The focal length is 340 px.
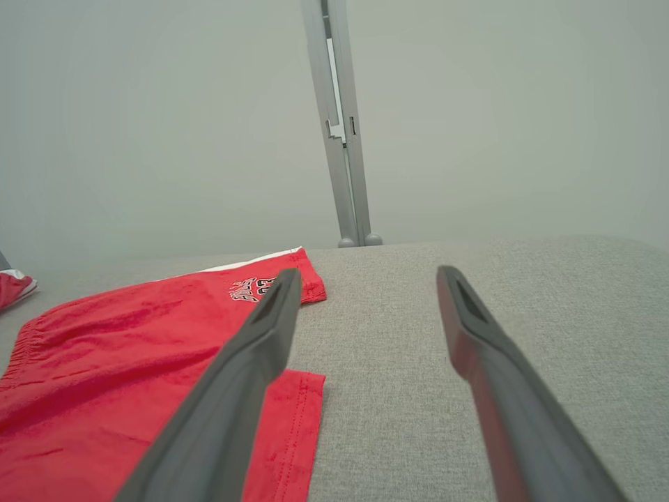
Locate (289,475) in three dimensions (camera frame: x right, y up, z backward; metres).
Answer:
(-0.026, -0.129, -0.198)

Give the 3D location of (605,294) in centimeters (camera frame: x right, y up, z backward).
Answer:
(25.0, -4.0, -29.7)

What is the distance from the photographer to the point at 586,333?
26.0 centimetres

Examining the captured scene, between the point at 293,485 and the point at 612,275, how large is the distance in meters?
0.343

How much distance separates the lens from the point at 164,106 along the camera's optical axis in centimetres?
64.9

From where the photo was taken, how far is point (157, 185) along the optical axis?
2.385 ft

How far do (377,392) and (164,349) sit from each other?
0.586 ft

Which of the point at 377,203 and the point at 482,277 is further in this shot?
the point at 377,203

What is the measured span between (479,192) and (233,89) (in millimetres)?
497

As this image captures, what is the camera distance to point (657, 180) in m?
0.580

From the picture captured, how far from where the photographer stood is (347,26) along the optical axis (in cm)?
55.7

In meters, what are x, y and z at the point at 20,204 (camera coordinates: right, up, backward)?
(-0.698, 0.103, -0.782)

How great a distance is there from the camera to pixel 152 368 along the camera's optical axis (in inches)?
10.92

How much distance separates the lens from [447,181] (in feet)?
2.149

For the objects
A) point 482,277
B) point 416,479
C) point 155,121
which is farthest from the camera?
point 155,121

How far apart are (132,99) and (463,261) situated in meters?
0.657

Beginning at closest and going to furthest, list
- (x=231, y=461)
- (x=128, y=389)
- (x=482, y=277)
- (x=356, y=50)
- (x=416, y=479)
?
(x=231, y=461)
(x=416, y=479)
(x=128, y=389)
(x=482, y=277)
(x=356, y=50)

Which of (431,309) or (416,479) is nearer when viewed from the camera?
(416,479)

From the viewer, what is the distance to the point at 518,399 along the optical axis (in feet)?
0.210

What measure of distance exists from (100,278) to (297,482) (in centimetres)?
40.8

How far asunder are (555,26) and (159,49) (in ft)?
2.162

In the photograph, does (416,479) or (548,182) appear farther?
(548,182)

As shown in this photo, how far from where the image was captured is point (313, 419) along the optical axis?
0.224m
